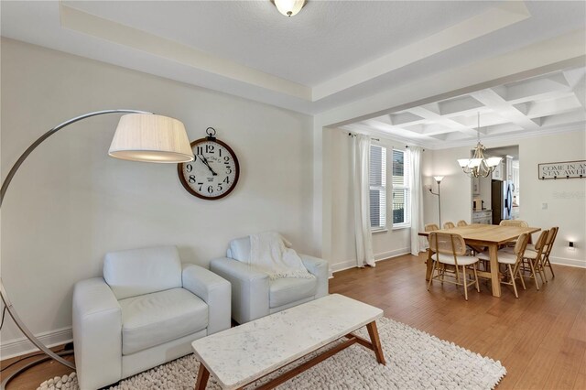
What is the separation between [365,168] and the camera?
198 inches

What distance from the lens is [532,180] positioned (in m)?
5.41

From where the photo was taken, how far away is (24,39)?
2209mm

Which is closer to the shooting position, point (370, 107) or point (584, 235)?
point (370, 107)

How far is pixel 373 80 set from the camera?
114 inches

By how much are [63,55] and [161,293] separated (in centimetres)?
223

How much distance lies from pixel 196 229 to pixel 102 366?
1.50 metres

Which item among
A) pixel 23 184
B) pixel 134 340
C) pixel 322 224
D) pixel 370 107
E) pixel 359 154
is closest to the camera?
pixel 134 340

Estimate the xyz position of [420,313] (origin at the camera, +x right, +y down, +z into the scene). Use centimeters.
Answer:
(140, 130, 304)

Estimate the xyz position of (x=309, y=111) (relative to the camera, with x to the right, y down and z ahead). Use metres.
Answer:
(0.23, -1.21, 4.02)

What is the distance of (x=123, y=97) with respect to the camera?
2668 millimetres

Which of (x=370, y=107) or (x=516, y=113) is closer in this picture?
(x=370, y=107)

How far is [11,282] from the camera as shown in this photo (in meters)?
2.21

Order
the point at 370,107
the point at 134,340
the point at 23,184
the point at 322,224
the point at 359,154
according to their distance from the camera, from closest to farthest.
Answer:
the point at 134,340
the point at 23,184
the point at 370,107
the point at 322,224
the point at 359,154

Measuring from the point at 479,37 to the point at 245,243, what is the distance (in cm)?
291

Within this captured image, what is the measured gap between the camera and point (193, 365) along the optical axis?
2.11 metres

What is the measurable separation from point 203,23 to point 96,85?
1174 mm

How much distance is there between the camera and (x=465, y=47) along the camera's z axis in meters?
2.28

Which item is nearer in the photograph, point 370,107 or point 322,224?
point 370,107

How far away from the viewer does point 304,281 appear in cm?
292

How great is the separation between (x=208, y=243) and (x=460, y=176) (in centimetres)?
584

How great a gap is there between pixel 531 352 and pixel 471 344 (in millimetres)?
435

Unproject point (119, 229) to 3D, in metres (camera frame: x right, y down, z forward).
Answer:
(-1.64, 0.33, 2.63)
